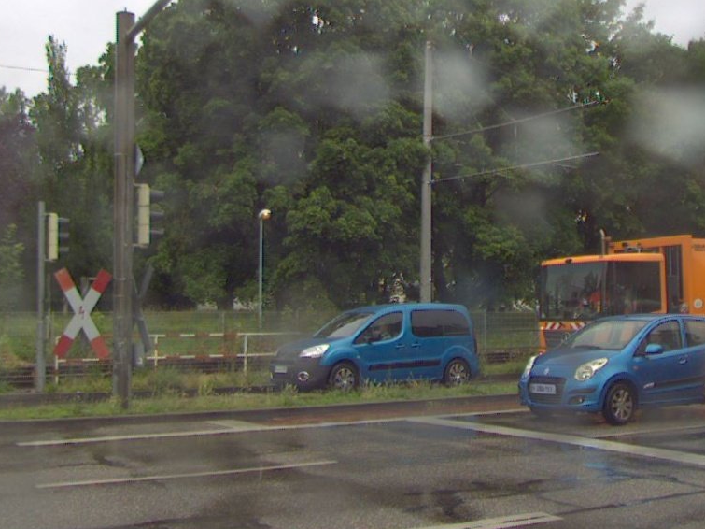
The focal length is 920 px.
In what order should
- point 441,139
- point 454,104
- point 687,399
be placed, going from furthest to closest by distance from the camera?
point 454,104
point 441,139
point 687,399

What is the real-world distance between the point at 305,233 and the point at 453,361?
1443cm

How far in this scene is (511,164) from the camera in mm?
37679

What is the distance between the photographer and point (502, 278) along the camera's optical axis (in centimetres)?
3973

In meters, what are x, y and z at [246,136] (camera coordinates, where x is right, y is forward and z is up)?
(-4.17, 36.04, 4.80)

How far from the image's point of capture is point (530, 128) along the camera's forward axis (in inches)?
1527

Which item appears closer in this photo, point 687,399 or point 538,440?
point 687,399

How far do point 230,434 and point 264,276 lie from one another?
2089 centimetres

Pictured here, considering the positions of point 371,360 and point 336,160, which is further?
point 336,160

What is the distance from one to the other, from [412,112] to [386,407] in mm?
21417

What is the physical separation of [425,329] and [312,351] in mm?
2616

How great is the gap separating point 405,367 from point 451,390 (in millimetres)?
2264

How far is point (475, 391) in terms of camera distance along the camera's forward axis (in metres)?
16.1

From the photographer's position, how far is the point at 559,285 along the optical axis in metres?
22.7

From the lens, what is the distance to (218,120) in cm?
3706

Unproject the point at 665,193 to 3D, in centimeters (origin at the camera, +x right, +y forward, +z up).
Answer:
(1475, 4379, 318)

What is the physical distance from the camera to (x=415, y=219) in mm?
37786

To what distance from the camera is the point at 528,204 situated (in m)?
39.5

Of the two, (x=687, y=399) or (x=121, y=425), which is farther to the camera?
(x=121, y=425)

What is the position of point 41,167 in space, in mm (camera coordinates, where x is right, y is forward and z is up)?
(-11825, 34710, 3532)

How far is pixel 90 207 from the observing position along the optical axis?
3576 cm

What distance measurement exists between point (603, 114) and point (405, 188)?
1478cm

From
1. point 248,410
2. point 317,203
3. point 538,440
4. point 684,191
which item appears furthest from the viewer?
point 684,191
